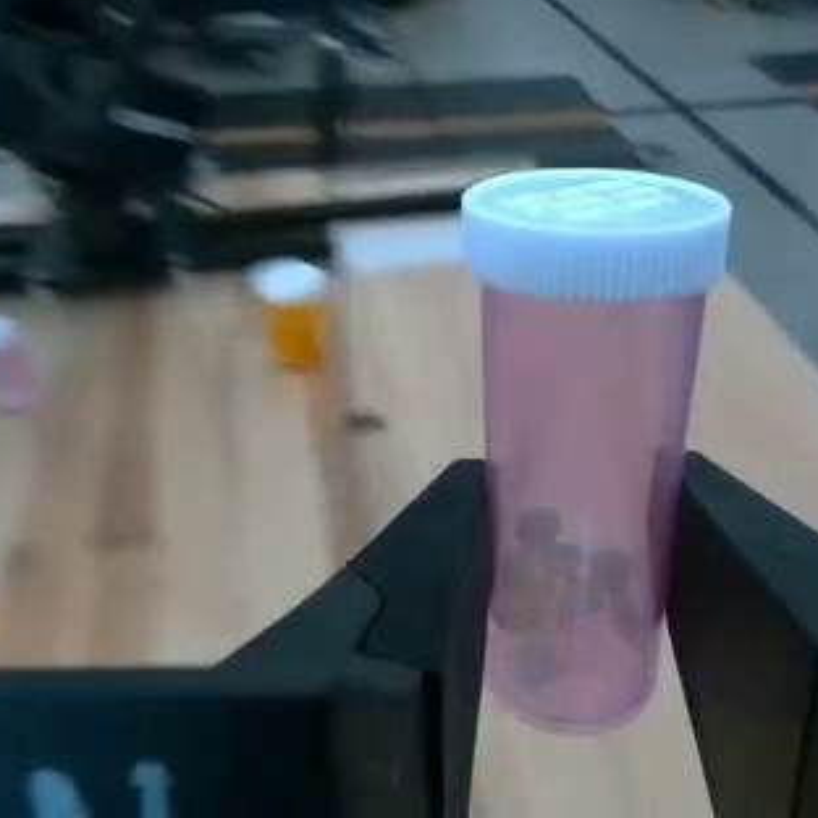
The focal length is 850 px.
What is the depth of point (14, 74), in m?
0.434
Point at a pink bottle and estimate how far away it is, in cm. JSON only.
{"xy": [596, 242], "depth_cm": 8.4}
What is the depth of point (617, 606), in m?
0.100
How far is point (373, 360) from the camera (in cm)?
62.6
